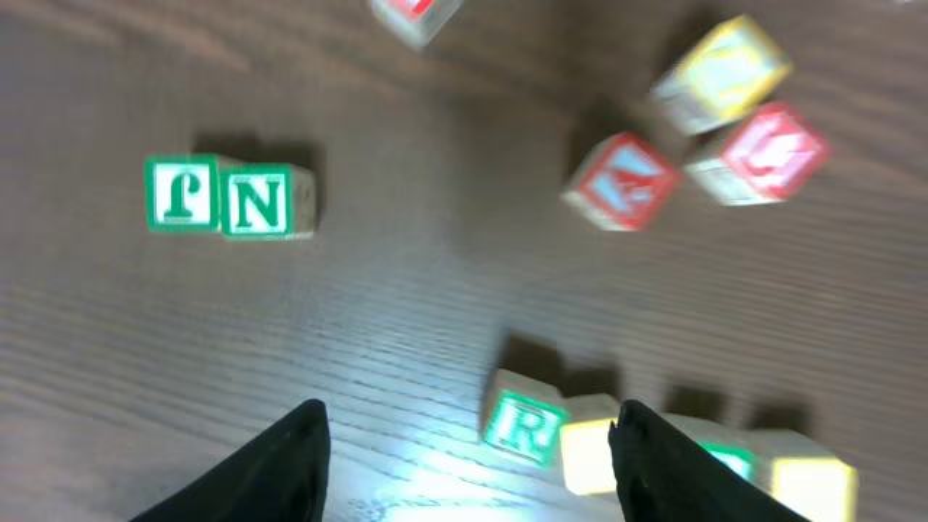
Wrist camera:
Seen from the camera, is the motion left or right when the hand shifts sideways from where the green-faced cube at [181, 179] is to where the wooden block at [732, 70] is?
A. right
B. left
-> A. right
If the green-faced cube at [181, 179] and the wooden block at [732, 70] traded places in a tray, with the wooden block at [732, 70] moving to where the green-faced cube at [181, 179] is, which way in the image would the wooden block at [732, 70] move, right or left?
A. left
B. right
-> A. left
